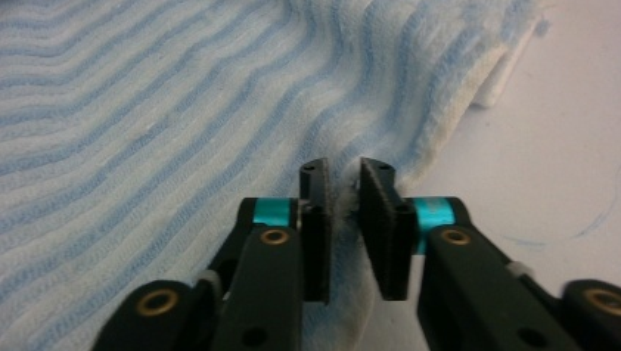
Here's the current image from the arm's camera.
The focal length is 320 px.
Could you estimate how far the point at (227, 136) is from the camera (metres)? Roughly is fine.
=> about 0.12 metres
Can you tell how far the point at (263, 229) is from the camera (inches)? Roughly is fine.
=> about 3 inches
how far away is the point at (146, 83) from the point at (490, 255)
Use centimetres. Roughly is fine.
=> about 15 centimetres
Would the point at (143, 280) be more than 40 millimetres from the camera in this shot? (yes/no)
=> yes
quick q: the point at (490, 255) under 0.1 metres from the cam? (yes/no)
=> yes
